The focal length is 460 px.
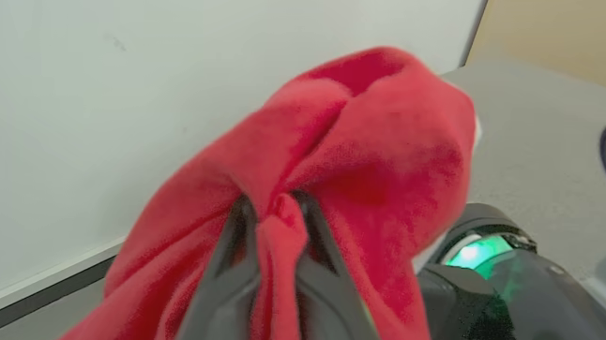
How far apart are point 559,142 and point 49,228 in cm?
85.8

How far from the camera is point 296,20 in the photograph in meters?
0.96

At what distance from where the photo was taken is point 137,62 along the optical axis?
0.69 metres

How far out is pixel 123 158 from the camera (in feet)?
2.46

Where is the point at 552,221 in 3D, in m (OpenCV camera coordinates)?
(0.312, 0.065, 0.596)

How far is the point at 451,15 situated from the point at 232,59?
0.96m

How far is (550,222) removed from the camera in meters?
0.60

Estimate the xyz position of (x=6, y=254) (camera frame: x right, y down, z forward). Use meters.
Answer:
(-0.445, 0.127, 0.648)

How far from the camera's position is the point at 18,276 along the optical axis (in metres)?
0.68

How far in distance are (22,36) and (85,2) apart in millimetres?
95

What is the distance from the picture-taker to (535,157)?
2.487ft

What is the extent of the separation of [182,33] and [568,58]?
99.4 cm

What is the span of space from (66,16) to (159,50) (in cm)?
16.4

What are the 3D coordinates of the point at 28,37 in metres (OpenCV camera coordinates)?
(-0.347, -0.169, 0.549)

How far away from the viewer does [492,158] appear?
0.74m

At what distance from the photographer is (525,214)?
0.60 meters

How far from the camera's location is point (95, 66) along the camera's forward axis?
64.1 cm

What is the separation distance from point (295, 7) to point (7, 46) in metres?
0.56
